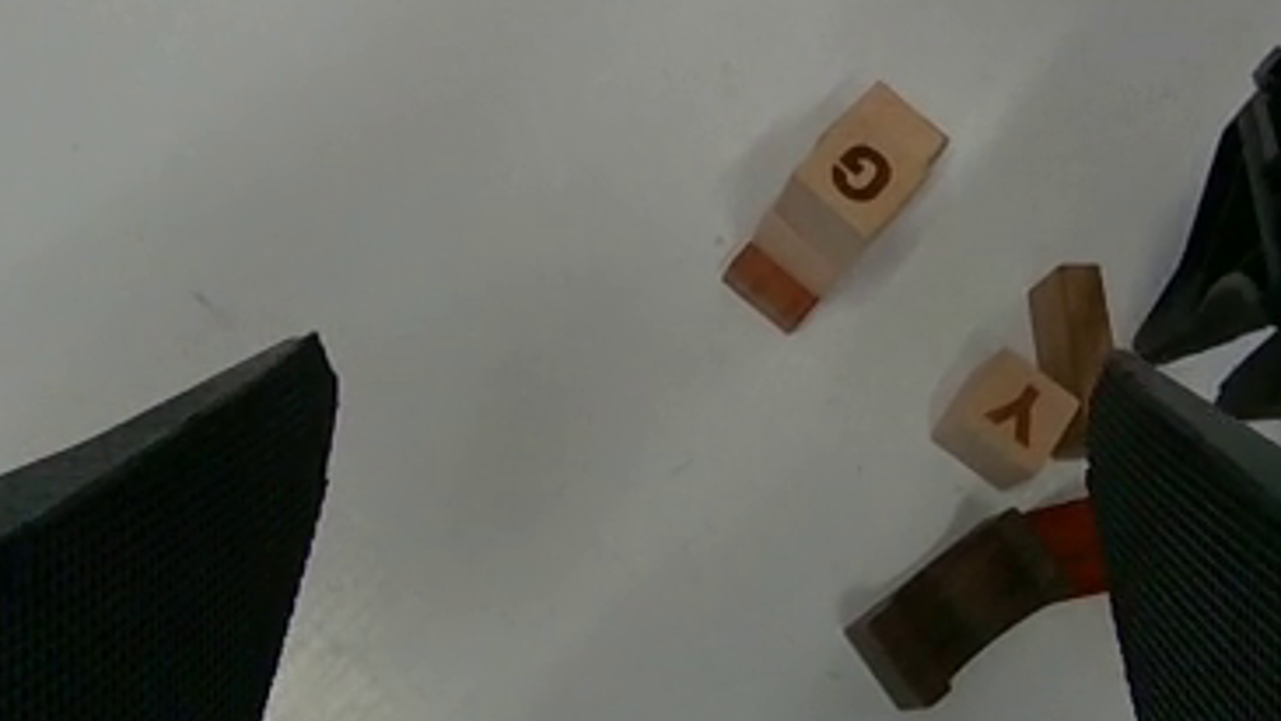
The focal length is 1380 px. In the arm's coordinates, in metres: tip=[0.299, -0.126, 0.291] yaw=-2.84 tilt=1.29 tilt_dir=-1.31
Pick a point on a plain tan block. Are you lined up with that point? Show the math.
Plain tan block: at (1006, 425)
Spot straight below the gripper: (577, 641)
Gap right in the picture: about 0.126 m
Gap up in the picture: about 0.066 m
Picture right, in the arm's axes = (cos(yaw), sin(yaw)) = (cos(-2.84), sin(-2.84)) = (-0.955, -0.297)
Picture up, in the arm's axes = (-sin(yaw), cos(yaw)) = (0.297, -0.955)
Move = gap right * picture right + gap up * picture up = 0.126 * (-0.955, -0.297) + 0.066 * (0.297, -0.955) = (-0.101, -0.100) m
New position = tip + move = (0.299, -0.126) + (-0.101, -0.100) = (0.198, -0.226) m
Length of the move = sqrt((-0.101)^2 + (-0.100)^2) = 0.142 m
Lined up (within 0.02 m)? 0.142 >= 0.02, so no
